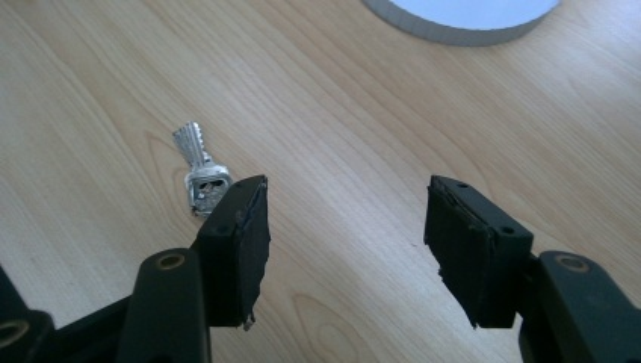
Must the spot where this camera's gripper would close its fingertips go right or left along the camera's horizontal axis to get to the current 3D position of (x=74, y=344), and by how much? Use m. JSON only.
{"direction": "left", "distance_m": 0.053}

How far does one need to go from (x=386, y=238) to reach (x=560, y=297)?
0.423ft

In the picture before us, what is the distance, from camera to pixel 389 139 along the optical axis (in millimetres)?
204

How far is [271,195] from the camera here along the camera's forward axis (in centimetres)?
19.0

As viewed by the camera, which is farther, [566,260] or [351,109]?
[351,109]

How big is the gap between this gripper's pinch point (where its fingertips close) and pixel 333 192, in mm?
80

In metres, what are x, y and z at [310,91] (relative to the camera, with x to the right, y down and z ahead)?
(-0.006, -0.058, 0.212)

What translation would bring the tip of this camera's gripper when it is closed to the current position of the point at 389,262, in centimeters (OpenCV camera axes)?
(2.9, 3.8, 6.9)

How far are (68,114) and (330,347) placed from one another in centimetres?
20.7

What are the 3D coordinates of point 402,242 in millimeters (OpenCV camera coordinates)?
(47, 35, 185)

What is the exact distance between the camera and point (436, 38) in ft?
0.738

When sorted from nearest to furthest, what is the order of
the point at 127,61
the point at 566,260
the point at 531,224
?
1. the point at 566,260
2. the point at 531,224
3. the point at 127,61

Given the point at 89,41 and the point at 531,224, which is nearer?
the point at 531,224

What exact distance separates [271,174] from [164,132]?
0.072 metres

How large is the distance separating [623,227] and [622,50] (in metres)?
0.131

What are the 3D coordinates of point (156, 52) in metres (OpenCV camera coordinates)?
(-0.109, -0.086, 0.218)

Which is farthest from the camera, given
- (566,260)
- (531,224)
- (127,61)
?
(127,61)

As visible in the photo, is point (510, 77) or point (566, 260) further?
point (510, 77)

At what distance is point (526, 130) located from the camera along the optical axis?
0.209 metres

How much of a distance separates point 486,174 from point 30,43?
30.6 cm

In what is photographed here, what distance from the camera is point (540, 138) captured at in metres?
0.208

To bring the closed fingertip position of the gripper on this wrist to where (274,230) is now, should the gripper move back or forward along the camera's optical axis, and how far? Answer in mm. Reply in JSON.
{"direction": "forward", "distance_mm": 72}

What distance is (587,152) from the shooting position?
206 mm

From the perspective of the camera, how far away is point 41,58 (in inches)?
8.40

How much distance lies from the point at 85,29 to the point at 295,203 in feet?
0.618

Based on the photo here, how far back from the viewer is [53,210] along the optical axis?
0.601ft

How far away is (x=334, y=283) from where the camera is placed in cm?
17.6
